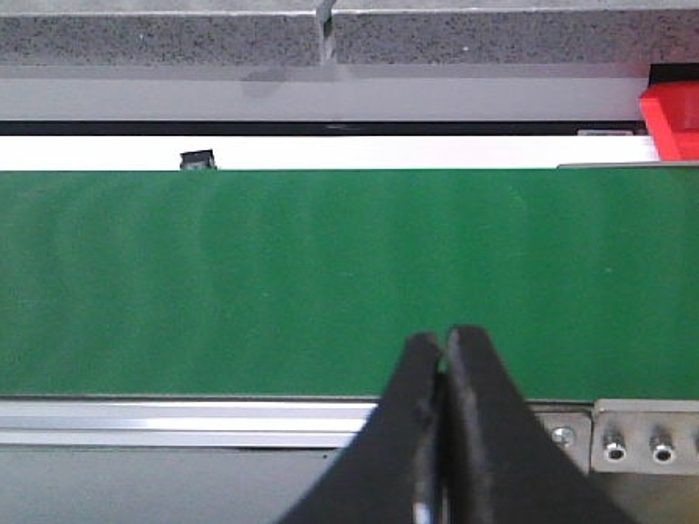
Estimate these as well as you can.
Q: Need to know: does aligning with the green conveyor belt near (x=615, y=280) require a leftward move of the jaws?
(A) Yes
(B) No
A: B
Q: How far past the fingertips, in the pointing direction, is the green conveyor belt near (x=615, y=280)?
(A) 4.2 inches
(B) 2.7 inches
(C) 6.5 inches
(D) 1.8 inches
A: C
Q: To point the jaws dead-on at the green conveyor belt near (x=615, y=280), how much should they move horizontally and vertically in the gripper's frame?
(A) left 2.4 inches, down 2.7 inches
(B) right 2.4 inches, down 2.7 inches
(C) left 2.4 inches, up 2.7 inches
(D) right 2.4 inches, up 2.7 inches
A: B
